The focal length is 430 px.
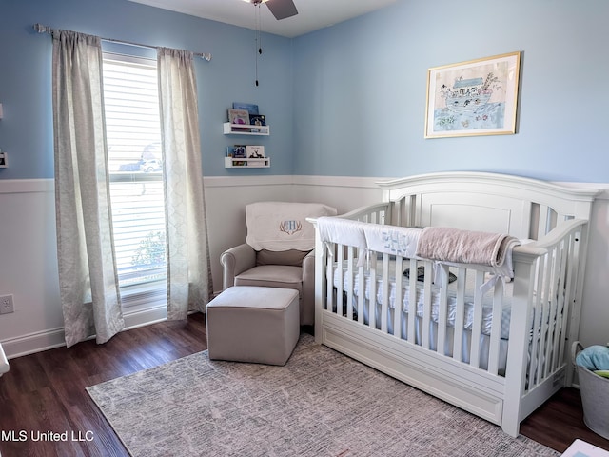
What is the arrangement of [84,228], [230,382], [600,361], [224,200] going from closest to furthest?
[600,361], [230,382], [84,228], [224,200]

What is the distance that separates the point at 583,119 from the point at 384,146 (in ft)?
4.56

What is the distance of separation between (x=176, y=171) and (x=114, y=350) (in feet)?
4.56

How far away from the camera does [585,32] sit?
7.52 ft

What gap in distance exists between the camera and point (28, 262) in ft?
9.54

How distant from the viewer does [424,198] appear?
10.1ft

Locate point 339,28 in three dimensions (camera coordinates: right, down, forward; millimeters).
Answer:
(296, -1705, 3658)

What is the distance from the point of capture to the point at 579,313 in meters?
2.42

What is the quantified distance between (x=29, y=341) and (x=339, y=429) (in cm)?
225

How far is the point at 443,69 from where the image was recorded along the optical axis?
9.68ft

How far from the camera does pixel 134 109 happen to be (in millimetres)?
3244

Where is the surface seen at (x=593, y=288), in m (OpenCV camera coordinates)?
(1.59, 0.33, 2.37)

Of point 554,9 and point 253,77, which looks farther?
point 253,77

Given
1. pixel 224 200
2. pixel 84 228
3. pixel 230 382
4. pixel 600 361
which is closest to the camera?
pixel 600 361

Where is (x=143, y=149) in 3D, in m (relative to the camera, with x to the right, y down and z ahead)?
(-1.25, -0.61, 3.33)

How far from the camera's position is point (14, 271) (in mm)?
2863

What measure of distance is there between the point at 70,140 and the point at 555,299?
3.07 meters

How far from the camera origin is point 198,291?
3650 millimetres

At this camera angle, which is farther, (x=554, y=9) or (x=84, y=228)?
(x=84, y=228)

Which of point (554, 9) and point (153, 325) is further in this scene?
point (153, 325)

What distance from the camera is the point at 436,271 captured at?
2195 millimetres

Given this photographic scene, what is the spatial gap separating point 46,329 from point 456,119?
3.20m

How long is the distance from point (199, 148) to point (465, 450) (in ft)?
9.08
